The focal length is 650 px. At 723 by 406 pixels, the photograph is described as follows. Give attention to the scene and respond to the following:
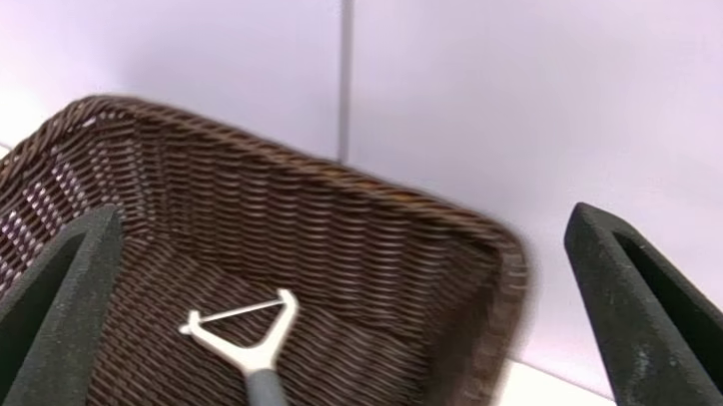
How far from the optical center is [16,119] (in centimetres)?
49.6

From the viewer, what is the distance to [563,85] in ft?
0.939

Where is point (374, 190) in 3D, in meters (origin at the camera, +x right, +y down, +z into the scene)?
(0.006, -0.007, 0.359)

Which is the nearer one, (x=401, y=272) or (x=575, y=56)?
(x=575, y=56)

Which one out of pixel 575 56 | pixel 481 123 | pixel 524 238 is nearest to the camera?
pixel 575 56

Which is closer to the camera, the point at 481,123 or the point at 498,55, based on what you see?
the point at 498,55

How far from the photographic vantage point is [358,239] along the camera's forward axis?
37.7cm

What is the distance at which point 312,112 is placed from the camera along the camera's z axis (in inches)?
14.14

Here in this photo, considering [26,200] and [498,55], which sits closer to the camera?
[498,55]

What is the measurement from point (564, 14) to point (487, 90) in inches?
1.89

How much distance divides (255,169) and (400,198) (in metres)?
0.089

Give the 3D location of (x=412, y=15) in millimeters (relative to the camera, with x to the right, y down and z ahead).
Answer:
(21, -82, 295)

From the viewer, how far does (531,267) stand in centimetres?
32.4

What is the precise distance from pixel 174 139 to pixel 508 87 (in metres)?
0.205

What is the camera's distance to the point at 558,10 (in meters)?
0.267

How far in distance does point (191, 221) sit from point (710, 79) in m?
0.301

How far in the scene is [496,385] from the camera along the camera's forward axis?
0.277 metres

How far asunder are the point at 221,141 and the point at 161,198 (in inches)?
3.11

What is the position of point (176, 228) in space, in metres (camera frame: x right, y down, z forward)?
(-0.128, 0.018, 0.437)

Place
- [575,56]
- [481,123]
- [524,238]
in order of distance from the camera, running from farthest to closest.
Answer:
[524,238] → [481,123] → [575,56]

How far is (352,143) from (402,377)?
0.460 feet

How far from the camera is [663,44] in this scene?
0.259 meters

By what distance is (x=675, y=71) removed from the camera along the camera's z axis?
0.865 ft
